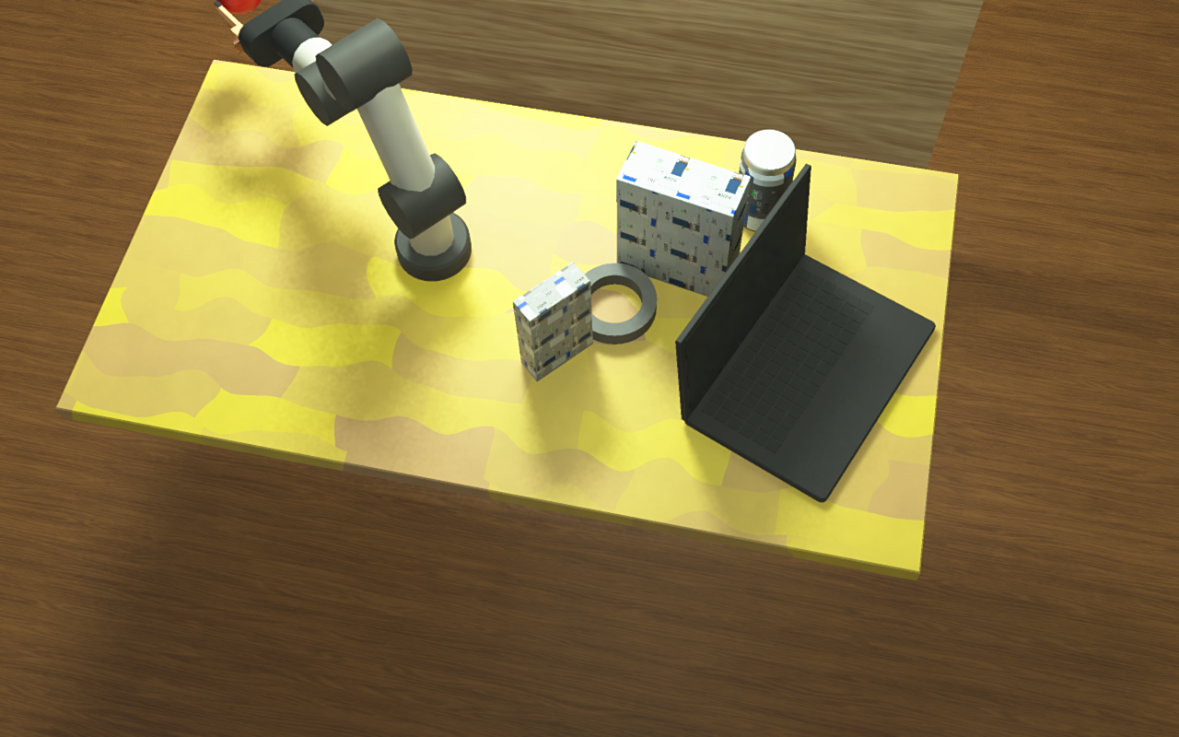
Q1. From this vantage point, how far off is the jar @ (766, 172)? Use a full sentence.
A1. The jar @ (766, 172) has a depth from the camera of 172 centimeters.

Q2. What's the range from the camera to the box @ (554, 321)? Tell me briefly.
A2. The camera is separated from the box @ (554, 321) by 164 centimeters.

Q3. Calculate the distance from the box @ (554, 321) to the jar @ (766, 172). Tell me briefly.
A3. From the box @ (554, 321) to the jar @ (766, 172) it is 35 centimeters.

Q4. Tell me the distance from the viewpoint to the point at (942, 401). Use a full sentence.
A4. Looking through the camera, the point at (942, 401) is about 249 centimeters away.

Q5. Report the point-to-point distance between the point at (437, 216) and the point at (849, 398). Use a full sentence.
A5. A straight line from the point at (437, 216) to the point at (849, 398) would be 59 centimeters long.

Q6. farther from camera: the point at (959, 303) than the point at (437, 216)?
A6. Yes.

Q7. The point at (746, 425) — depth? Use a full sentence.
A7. Seen from the camera, the point at (746, 425) lies at a depth of 168 centimeters.

